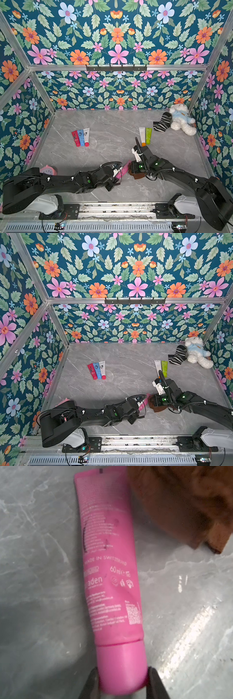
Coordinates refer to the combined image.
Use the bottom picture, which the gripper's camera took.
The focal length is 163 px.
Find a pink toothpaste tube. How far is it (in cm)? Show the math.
Location: (110, 563)
Opposite edges: (99, 468), (123, 694)
Size in the image = √((123 - 99)² + (694 - 468)²) = 227 px
Physical size ≈ 14.9 cm
Depth = focal length · physical size / size in the image = 163 · 14.9 / 227 = 10.7 cm
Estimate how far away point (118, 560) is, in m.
0.105
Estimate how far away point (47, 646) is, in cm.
10.9
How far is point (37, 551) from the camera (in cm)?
12.1
